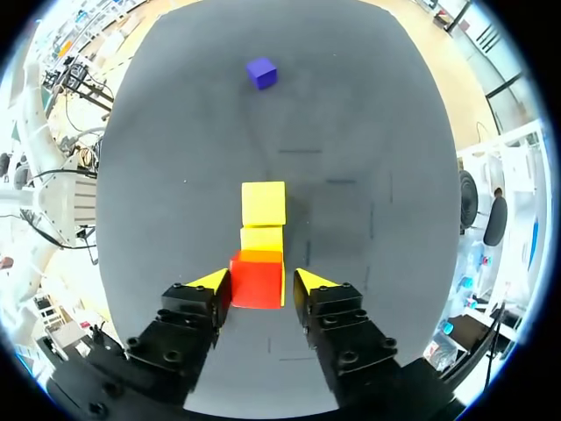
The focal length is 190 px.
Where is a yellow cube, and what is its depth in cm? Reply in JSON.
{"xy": [261, 197], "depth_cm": 12.6}
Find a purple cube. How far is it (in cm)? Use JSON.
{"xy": [261, 70], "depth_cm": 19.2}
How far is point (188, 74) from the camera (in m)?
0.230
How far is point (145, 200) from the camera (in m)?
0.230
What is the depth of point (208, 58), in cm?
22.8
